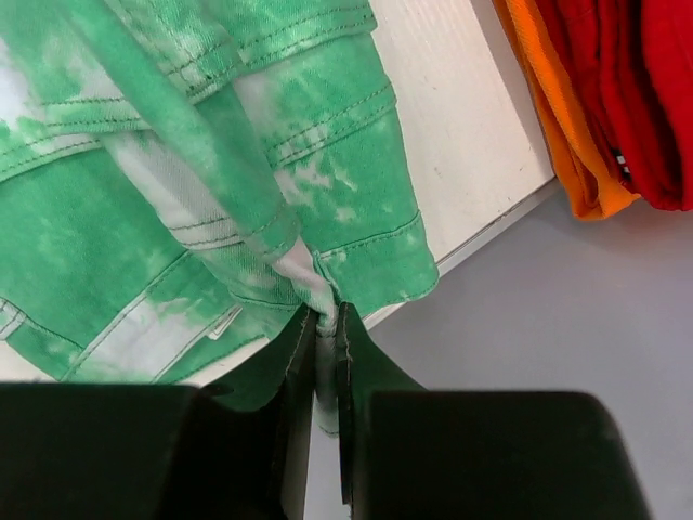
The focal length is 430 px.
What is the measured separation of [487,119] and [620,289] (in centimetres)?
11.5

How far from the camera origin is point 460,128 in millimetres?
234

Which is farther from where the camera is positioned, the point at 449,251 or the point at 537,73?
the point at 449,251

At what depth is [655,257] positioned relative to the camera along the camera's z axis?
0.219 metres

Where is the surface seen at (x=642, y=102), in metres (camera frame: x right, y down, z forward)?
(0.125, -0.069, 0.177)

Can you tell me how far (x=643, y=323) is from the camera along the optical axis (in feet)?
0.647

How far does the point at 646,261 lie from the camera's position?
0.220 metres

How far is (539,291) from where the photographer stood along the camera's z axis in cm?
24.2

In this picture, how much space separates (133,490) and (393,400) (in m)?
0.022

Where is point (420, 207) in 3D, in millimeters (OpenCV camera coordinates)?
(43, -34, 246)

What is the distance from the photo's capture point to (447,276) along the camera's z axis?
0.288 m

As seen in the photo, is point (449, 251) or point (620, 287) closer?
point (620, 287)

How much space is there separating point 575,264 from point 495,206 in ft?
0.186

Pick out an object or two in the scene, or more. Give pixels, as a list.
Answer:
- waist cloth (325, 206)

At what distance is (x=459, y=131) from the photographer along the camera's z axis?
0.235 m

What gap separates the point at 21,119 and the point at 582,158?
244 millimetres

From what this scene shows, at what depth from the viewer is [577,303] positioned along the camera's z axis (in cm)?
22.4

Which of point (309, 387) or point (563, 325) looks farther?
point (563, 325)
